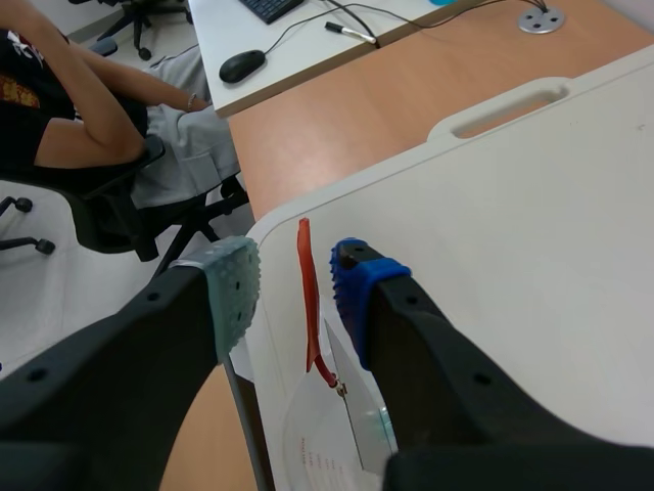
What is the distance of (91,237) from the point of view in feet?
3.523

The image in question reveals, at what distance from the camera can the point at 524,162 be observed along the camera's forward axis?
315 mm

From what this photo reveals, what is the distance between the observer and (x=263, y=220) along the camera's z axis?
1.147 ft

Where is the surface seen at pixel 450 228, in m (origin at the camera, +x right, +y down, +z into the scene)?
(0.089, -0.011, 0.304)

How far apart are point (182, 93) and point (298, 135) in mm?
592

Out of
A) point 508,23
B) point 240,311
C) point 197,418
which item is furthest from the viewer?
point 508,23

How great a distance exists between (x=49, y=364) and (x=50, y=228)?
225.4 centimetres

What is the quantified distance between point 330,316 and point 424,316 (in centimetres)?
21.3

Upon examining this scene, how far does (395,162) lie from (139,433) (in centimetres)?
30.2

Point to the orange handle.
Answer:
(308, 297)

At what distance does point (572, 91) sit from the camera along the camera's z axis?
0.335m

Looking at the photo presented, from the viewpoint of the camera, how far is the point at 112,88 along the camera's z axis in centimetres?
102.8

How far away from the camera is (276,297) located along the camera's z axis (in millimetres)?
311

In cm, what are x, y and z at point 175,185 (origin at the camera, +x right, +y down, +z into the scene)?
(-40.8, -14.9, 102.9)

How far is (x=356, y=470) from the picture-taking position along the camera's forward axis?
9.45 inches

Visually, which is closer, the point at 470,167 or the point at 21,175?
the point at 470,167

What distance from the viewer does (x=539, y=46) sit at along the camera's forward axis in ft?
2.170

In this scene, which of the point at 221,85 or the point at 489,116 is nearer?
the point at 489,116
